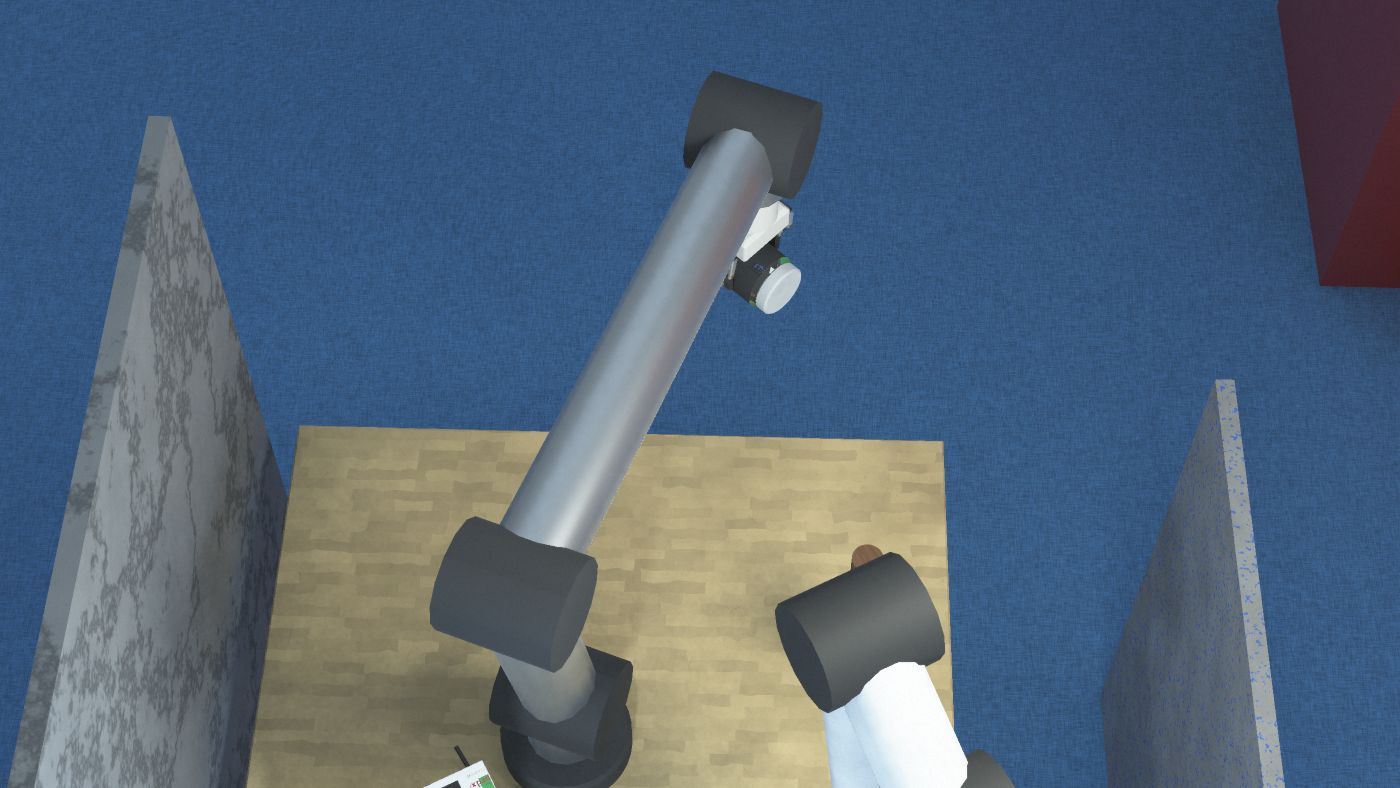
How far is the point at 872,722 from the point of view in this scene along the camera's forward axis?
1.75 metres

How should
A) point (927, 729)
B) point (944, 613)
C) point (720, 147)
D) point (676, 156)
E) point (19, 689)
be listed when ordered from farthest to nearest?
point (676, 156) > point (19, 689) > point (944, 613) > point (720, 147) > point (927, 729)

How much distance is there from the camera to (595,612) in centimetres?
229.5

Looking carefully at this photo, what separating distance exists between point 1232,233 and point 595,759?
1684 mm

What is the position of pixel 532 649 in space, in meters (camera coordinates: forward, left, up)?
(1.784, 0.135, -0.206)

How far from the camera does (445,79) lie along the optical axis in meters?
3.54

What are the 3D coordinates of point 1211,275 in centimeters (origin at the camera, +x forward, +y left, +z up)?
(333.6, -77.3, 17.9)

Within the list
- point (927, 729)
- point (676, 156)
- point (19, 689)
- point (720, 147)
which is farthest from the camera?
point (676, 156)

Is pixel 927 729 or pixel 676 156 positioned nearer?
pixel 927 729

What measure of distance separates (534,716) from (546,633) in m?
0.32

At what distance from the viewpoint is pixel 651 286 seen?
77.93 inches

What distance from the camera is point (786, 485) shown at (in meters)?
2.38

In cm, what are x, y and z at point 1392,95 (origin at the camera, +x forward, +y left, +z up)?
(297.8, -93.4, 40.3)

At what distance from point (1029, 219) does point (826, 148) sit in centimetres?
33.8

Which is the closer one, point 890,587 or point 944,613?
point 890,587

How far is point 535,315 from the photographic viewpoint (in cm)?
329.3

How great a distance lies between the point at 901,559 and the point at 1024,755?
1219mm

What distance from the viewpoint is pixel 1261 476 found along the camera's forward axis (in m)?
3.15

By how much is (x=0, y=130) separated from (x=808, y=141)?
181.8 cm

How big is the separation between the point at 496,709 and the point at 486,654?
0.613 feet

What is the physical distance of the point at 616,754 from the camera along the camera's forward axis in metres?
2.17

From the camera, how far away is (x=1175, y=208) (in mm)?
3405

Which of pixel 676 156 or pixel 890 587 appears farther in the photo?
pixel 676 156
